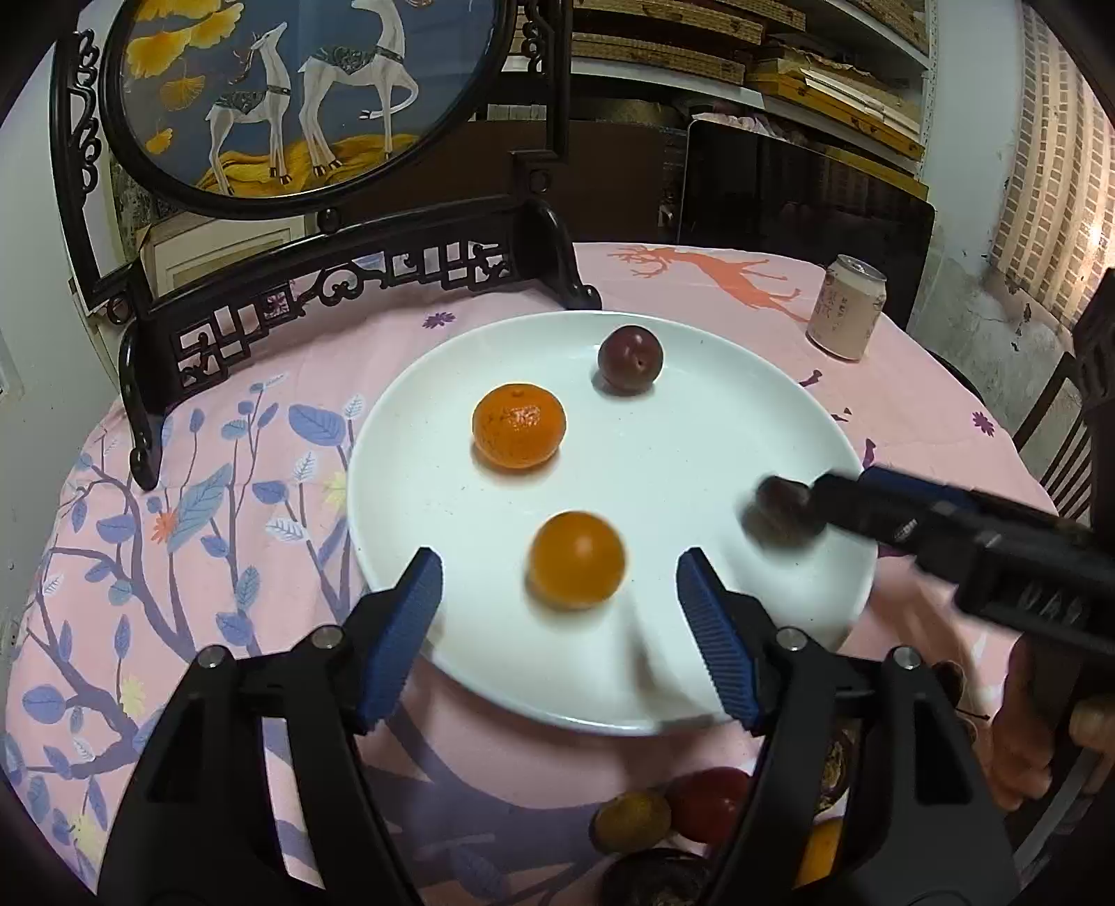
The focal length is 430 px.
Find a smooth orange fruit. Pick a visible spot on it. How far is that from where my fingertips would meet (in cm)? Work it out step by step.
Where the fingertips would meet: pixel (556, 554), depth ~ 13.1 cm
Smooth orange fruit: pixel (577, 558), depth ~ 14.3 cm
Forward = object depth - fingertip depth = 14.3 - 13.1 = 1.2 cm
Right of the fingertips ~ 0.7 cm
Down from the fingertips ~ 0.5 cm
Straight-line distance = sqrt(forward**2 + right**2 + down**2) = sqrt(1.2**2 + 0.7**2 + 0.5**2) = 1.5 cm
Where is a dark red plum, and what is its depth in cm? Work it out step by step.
Location: (629, 359)
Edges: (630, 325), (630, 396)
Span in the image = 396 - 325 = 71 px
True span ~ 4.3 cm
Distance from the camera = focal length * true span / span in the image = 430 * 4.3 / 71 = 26.0 cm
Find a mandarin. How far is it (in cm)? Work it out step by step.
Location: (518, 424)
Edges: (472, 428), (566, 428)
Span in the image = 566 - 472 = 94 px
True span ~ 4.5 cm
Distance from the camera = focal length * true span / span in the image = 430 * 4.5 / 94 = 20.6 cm
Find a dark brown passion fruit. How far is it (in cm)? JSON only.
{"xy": [785, 513], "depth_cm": 17.3}
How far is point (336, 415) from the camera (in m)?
0.243
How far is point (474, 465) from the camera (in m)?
0.214
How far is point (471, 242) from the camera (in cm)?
33.4
